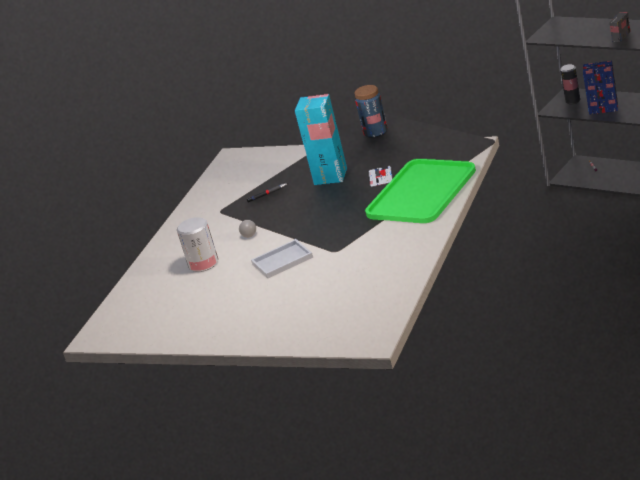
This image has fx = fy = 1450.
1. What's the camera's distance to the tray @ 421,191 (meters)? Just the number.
3.48
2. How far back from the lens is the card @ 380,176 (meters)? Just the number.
3.60
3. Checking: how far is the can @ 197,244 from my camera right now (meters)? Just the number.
3.36
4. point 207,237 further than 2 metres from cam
yes
